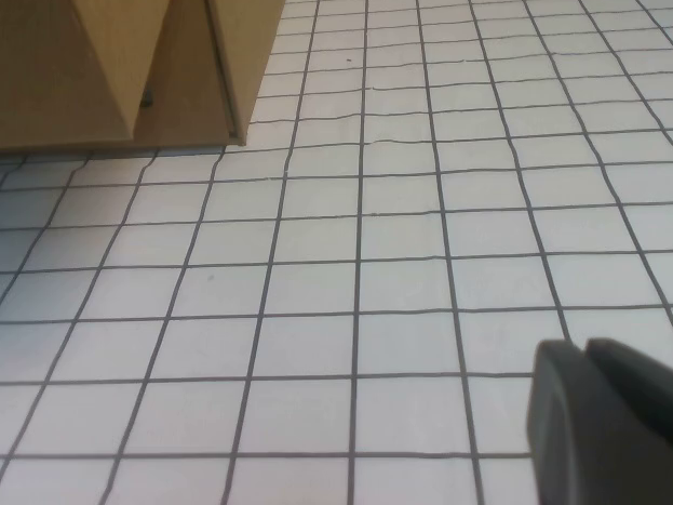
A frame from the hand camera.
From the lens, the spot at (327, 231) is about 36.9 cm away.
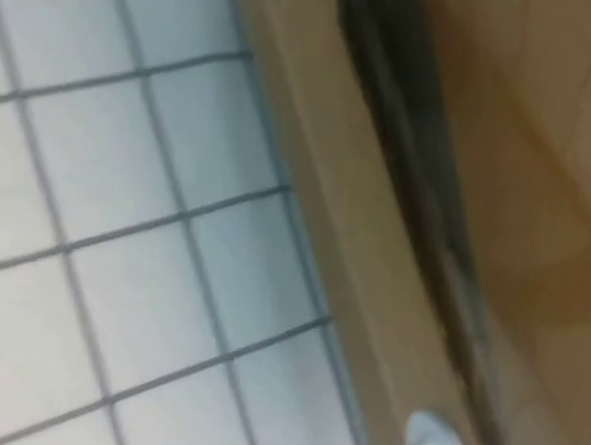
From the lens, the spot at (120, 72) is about 32.3 cm away.
